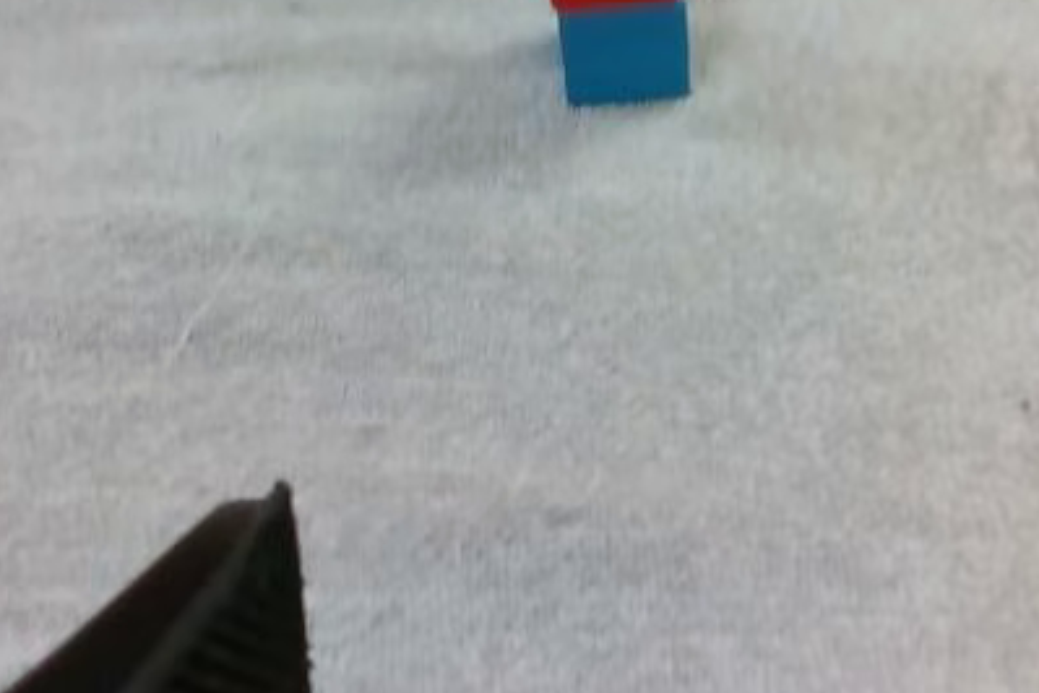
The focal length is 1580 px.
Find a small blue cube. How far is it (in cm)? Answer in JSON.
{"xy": [623, 50], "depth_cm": 49.4}
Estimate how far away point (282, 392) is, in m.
0.428
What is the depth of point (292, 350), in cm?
43.9
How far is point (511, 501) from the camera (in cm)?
39.8
